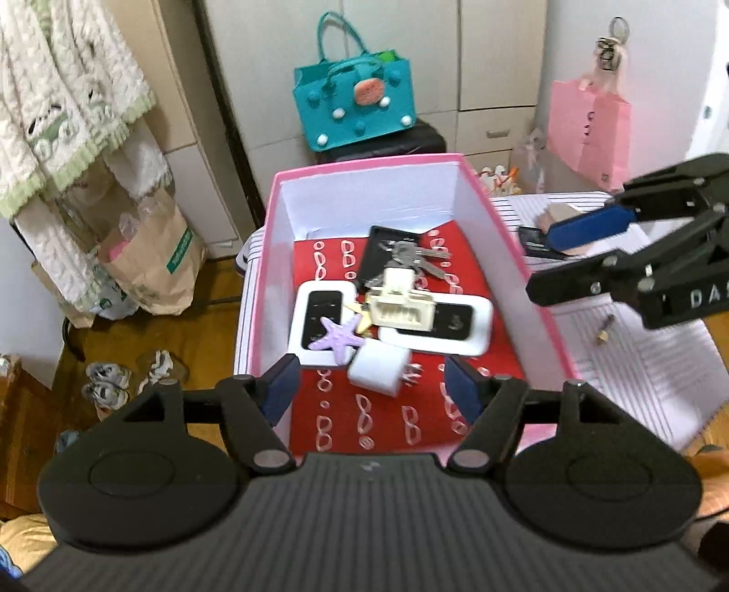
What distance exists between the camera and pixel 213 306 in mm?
1197

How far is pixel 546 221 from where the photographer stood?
0.384 meters

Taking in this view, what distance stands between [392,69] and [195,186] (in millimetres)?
797

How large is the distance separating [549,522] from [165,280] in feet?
3.578

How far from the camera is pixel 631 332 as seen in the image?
0.305m

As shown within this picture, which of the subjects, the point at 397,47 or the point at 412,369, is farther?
the point at 397,47

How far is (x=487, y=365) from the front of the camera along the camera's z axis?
0.884 ft

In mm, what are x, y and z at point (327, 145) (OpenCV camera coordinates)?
(-103, -351, 825)

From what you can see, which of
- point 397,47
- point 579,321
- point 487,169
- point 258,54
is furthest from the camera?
point 487,169

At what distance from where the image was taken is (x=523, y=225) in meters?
0.426

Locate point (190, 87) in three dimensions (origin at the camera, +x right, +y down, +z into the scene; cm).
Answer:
(-57.3, -62.5, 85.9)

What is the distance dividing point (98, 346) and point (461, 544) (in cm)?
159.0

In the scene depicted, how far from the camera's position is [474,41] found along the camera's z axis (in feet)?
2.712

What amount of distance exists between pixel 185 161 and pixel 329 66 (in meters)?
0.600

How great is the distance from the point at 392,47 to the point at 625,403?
3.238 feet

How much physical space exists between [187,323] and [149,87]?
84.6 centimetres

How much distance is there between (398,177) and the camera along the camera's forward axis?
359 mm

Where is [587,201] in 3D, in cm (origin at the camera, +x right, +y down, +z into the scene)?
(35.4, -12.9, 45.8)

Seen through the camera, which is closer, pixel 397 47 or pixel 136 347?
pixel 397 47

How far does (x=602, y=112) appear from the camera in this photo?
0.676 meters

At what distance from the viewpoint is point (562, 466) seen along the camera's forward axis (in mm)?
51

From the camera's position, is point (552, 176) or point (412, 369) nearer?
point (412, 369)

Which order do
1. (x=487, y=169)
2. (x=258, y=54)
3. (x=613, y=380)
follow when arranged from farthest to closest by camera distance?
(x=487, y=169) → (x=258, y=54) → (x=613, y=380)
